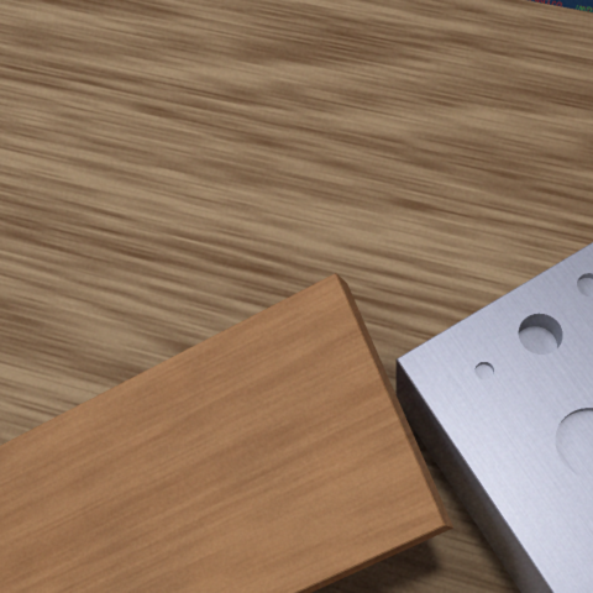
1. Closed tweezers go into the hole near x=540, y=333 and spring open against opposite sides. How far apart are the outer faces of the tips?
About 0.018 metres
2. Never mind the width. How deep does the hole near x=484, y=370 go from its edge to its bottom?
About 0.004 metres
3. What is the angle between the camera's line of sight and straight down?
About 23°
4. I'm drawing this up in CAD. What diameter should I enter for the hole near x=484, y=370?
About 0.008 metres
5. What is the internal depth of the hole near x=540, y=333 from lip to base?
About 0.015 metres
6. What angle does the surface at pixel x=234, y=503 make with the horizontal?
About 16°
